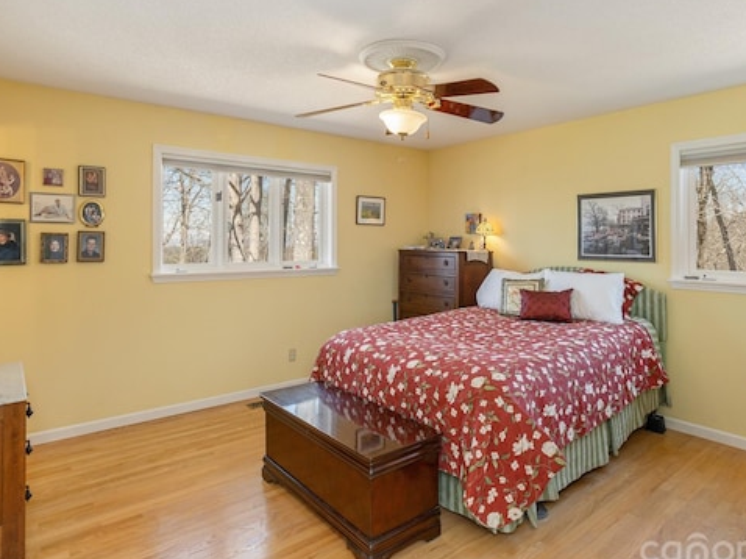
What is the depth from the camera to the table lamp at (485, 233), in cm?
468.8
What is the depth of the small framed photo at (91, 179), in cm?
335.9
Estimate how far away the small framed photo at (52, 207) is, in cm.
320.9
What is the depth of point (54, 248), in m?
3.221
